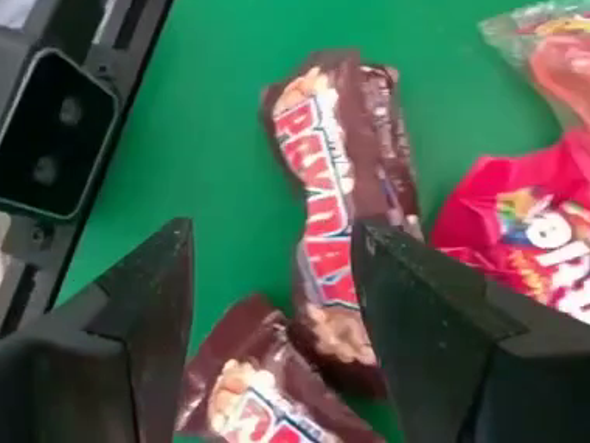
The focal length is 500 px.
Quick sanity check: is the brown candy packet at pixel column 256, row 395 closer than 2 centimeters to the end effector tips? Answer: no
